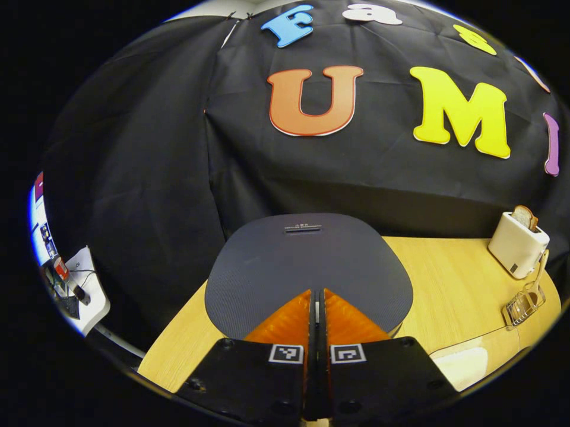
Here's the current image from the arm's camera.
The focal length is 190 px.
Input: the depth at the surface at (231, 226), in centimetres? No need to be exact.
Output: 76
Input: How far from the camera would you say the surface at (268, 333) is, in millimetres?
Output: 87
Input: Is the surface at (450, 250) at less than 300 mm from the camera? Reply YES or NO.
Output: NO.
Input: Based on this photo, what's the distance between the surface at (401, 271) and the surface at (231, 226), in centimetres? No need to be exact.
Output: 69
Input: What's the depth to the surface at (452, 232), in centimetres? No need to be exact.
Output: 43
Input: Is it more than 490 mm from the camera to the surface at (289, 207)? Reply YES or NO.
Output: YES.
